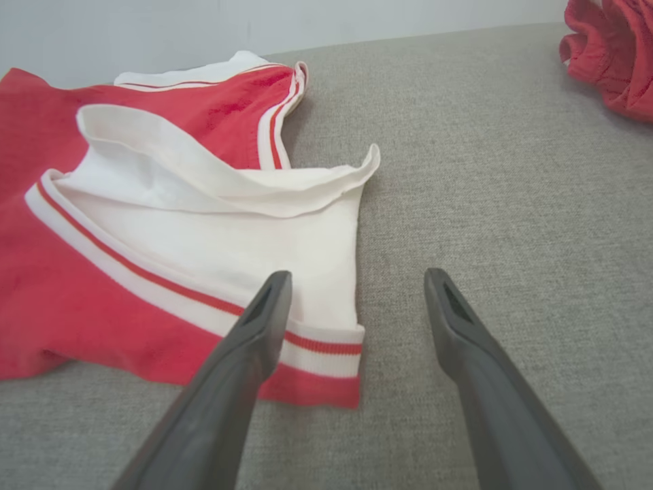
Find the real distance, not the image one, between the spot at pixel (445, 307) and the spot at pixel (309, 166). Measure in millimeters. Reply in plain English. Straight line: 123 mm.
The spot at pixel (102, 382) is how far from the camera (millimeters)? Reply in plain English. 125 mm from the camera.
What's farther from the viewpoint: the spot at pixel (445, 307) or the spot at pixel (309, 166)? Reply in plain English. Looks like the spot at pixel (309, 166).
